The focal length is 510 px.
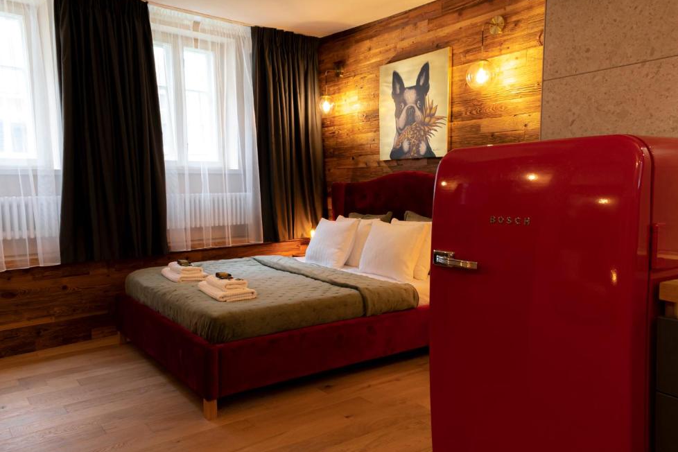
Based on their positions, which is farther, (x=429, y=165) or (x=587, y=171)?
(x=429, y=165)

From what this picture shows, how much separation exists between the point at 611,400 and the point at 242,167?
13.1ft

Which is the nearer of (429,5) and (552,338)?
(552,338)

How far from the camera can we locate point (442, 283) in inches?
63.4

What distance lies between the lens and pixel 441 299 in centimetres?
161

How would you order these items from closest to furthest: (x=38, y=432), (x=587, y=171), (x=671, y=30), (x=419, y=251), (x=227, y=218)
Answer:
1. (x=587, y=171)
2. (x=671, y=30)
3. (x=38, y=432)
4. (x=419, y=251)
5. (x=227, y=218)

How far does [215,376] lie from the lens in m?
2.55

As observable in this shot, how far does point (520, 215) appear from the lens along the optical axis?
1.39 m

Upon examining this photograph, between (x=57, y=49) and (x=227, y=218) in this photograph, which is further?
(x=227, y=218)

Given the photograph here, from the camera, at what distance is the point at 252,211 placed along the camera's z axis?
15.8 feet

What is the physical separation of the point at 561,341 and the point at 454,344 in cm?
36

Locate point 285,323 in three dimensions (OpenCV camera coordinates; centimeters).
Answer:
(-29, 53, 279)

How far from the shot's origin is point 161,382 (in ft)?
10.2

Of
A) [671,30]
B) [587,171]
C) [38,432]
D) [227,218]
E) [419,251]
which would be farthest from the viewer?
[227,218]

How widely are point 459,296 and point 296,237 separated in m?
3.59

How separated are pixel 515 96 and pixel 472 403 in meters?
2.55

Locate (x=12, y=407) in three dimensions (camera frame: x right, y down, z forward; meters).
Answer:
(-1.76, 0.98, 2.78)

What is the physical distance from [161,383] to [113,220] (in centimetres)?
142

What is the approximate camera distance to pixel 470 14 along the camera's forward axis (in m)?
3.76

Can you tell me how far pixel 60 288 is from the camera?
152 inches

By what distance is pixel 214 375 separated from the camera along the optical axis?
8.36ft

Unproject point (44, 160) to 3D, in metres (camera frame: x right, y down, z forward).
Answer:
(-2.10, -0.47, 3.70)

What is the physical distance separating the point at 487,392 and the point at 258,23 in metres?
4.07
